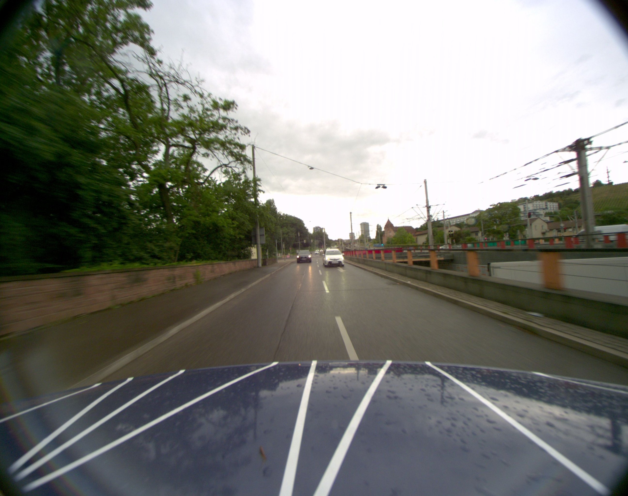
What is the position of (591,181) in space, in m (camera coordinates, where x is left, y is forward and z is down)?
(-18.14, 14.49, -4.55)

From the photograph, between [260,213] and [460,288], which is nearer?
[460,288]

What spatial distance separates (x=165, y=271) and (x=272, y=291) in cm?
415

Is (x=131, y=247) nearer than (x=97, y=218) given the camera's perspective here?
No

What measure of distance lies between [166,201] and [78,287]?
9.67 metres

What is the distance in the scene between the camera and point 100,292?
5858 millimetres

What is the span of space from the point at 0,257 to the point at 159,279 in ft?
11.6

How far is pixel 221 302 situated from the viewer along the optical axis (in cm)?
714

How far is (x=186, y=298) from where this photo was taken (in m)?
8.10

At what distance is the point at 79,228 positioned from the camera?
606 centimetres

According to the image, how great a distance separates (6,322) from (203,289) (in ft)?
20.3

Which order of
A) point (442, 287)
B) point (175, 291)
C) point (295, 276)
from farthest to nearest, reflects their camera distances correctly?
point (295, 276) > point (175, 291) > point (442, 287)

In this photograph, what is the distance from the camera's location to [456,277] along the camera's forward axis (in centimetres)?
2091

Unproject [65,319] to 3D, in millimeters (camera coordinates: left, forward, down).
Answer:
(5583, 4931, 1544)

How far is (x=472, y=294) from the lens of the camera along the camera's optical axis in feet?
20.3

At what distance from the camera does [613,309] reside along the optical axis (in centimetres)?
436

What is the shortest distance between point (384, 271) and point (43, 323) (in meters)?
13.1

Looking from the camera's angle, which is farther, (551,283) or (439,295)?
(439,295)

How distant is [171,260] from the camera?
33.7 feet

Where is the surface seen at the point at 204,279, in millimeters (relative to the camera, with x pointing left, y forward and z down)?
(5733, 11428, 1525)

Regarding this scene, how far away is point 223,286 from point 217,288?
0.68 m

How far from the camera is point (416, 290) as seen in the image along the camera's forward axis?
915 cm

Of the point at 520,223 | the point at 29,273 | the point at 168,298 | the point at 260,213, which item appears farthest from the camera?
the point at 520,223
